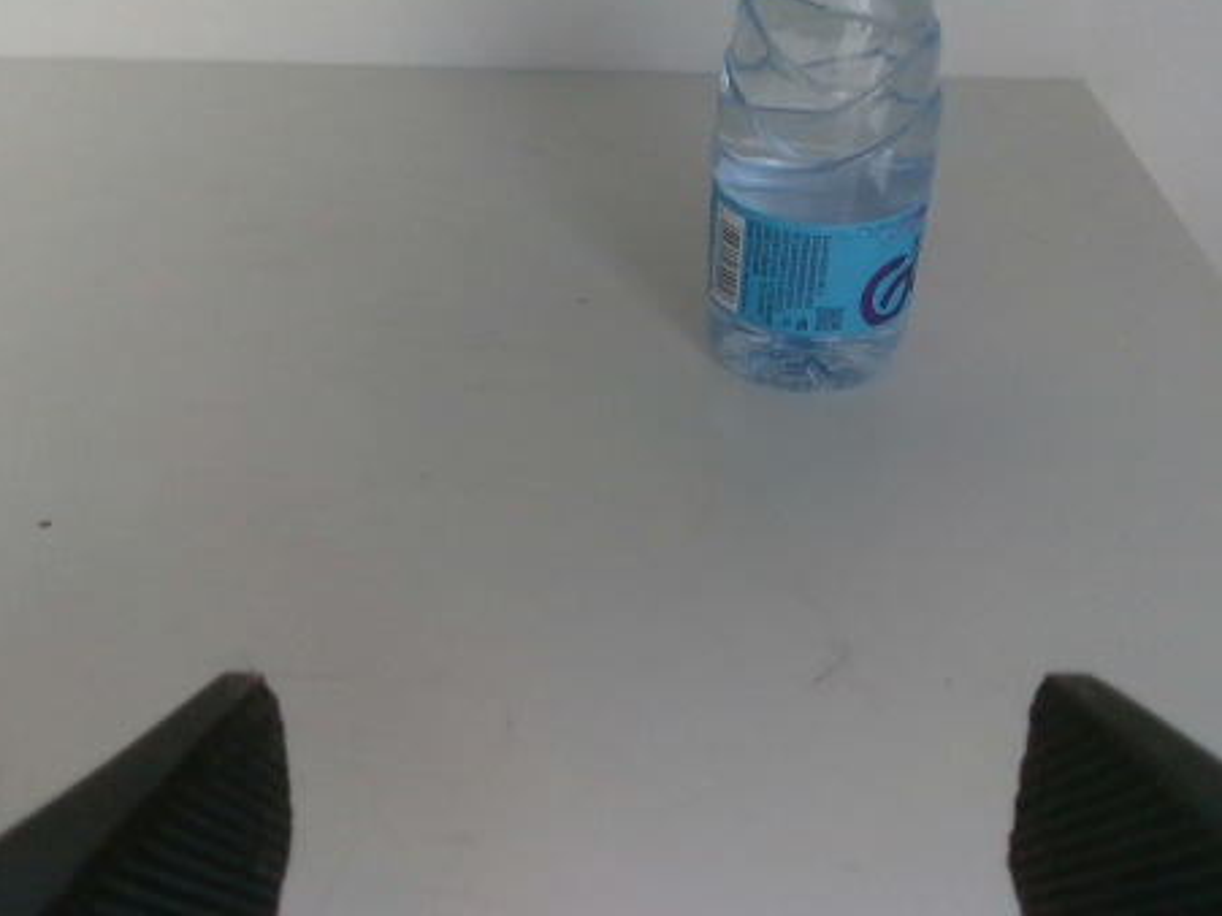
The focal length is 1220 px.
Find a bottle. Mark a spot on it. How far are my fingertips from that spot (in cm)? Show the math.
Where the fingertips would meet: pixel (660, 753), depth ≈ 11.9 cm
Bottle: pixel (830, 93), depth ≈ 33.1 cm
Forward = object depth - fingertip depth = 33.1 - 11.9 = 21.2 cm
Right of the fingertips ≈ 5.8 cm
Down from the fingertips ≈ -12.2 cm
Total distance = sqrt(forward^2 + right^2 + down^2) = sqrt(21.2^2 + 5.8^2 + (-12.2)^2) = 25.1 cm
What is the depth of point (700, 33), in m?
0.601
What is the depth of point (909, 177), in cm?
34.9
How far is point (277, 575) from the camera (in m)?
0.329
